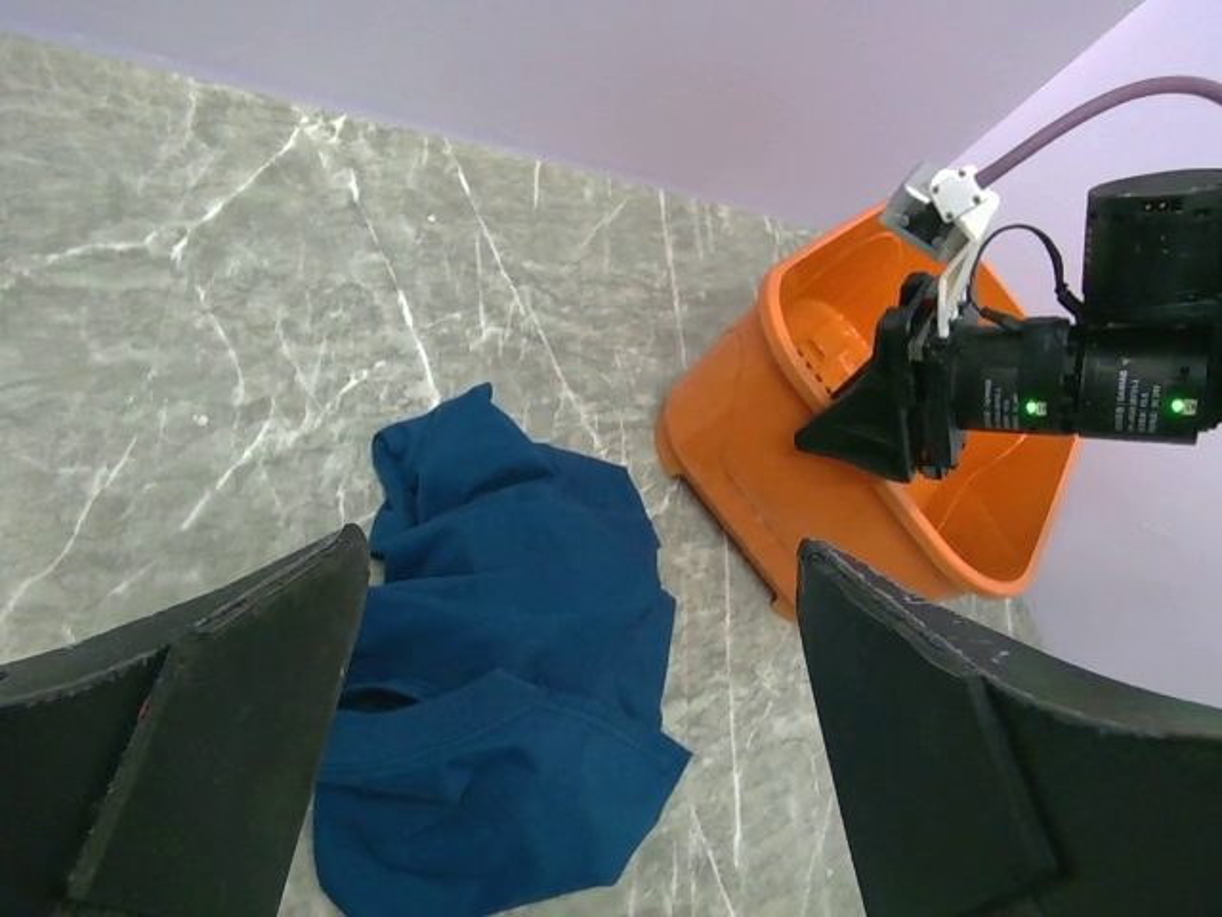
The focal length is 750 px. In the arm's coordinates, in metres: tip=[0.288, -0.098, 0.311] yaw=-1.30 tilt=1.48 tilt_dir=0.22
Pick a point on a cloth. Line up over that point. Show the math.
Cloth: at (503, 765)
Going straight down, the gripper lands at: (276, 784)
Offset right in the image: about 0.084 m
Offset up in the image: about 0.006 m
Image right, in the arm's axes = (cos(yaw), sin(yaw)) = (cos(-1.30), sin(-1.30)) = (0.267, -0.964)
Image up, in the arm's axes = (-sin(yaw), cos(yaw)) = (0.964, 0.267)
Move = offset right * image right + offset up * image up = 0.084 * (0.267, -0.964) + 0.006 * (0.964, 0.267) = (0.028, -0.079) m
Goal = tip + move = (0.288, -0.098) + (0.028, -0.079) = (0.316, -0.177) m
Length of the move = sqrt(0.028^2 + (-0.079)^2) = 0.084 m
Already lined up (within 0.02 m)? 0.084 >= 0.02, so no
